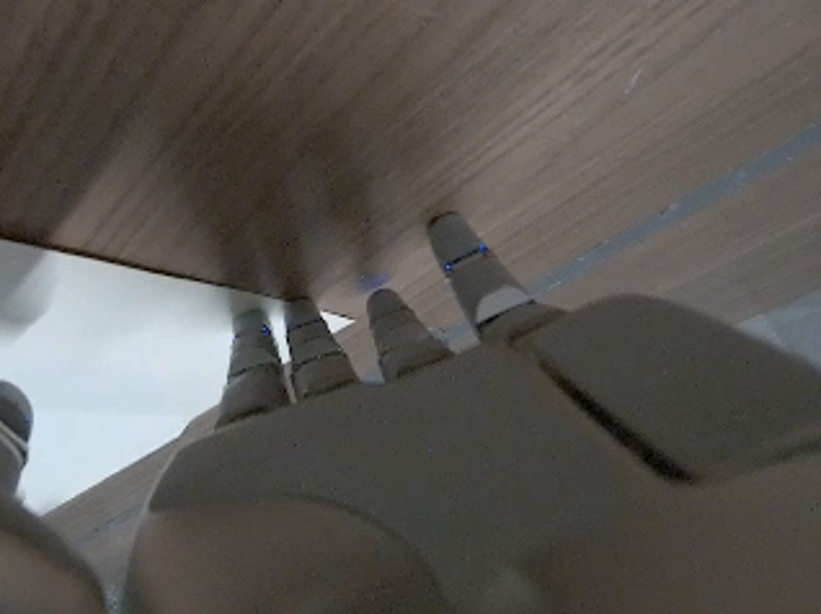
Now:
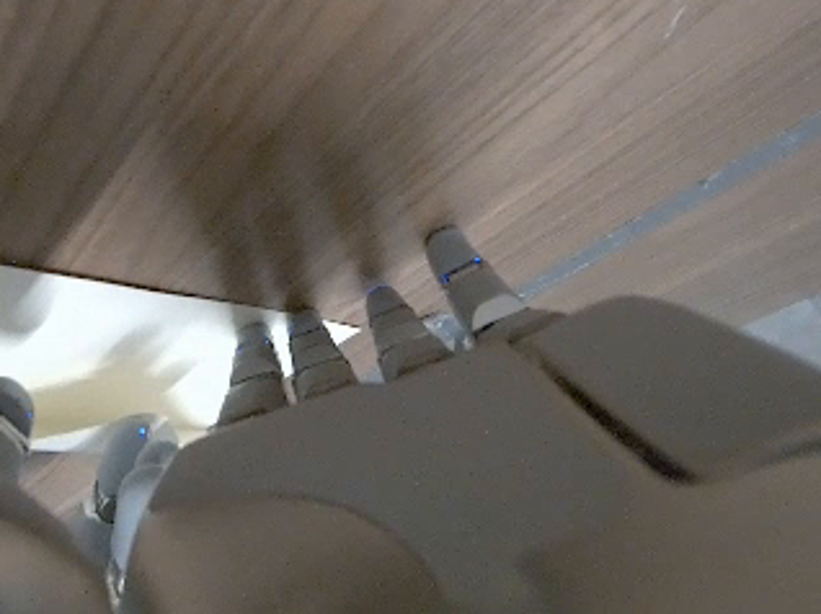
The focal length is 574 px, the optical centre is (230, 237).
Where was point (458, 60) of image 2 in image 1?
[447, 112]
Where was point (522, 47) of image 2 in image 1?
[502, 102]
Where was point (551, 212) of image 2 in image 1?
[526, 238]
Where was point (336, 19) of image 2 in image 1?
[344, 79]
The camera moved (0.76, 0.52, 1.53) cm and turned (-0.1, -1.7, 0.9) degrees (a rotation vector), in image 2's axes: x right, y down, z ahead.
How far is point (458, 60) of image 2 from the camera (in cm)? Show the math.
In image 1: (447, 112)
Lens distortion: small, but non-square pixels can throw off triangulation
Estimated depth ≈ 11.6 cm
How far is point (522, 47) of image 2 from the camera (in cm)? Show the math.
In image 1: (502, 102)
Lens distortion: small, but non-square pixels can throw off triangulation
Estimated depth ≈ 11.7 cm
